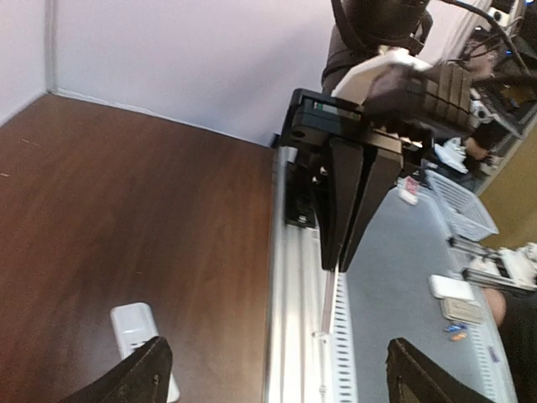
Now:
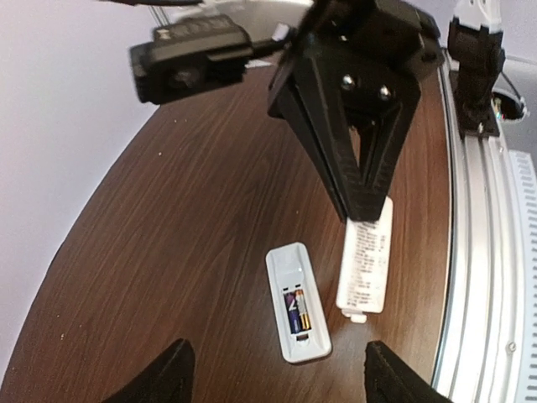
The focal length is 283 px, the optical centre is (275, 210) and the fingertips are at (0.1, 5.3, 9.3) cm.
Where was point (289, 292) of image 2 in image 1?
[137, 348]
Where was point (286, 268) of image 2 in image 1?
[132, 325]
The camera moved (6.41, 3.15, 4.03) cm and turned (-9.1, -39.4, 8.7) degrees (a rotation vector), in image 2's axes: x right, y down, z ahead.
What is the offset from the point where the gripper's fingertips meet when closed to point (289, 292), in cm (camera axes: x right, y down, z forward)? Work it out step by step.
In image 1: (137, 348)
Lens distortion: too large to triangulate
Depth by eye ≈ 28.7 cm
Right of the camera ≈ 1.4 cm
Down from the camera ≈ 8.6 cm
Offset = (right, down, depth) − fingertips = (1.4, 8.6, 28.7) − (0.1, 5.3, 9.3) = (1.3, 3.3, 19.4) cm
Between the fingers? no
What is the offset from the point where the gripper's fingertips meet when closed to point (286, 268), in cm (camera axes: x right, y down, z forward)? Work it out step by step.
In image 1: (132, 325)
Lens distortion: too large to triangulate
Depth by eye ≈ 30.6 cm
Right of the camera = (x − centre x) × depth ÷ focal length = (286 − 275) × 30.6 ÷ 283 = 1.2 cm
Down from the camera = (y − centre y) × depth ÷ focal length = (268 − 210) × 30.6 ÷ 283 = 6.3 cm
Offset = (right, down, depth) − fingertips = (1.2, 6.3, 30.6) − (0.1, 5.3, 9.3) = (1.1, 1.0, 21.3) cm
Between the fingers? no
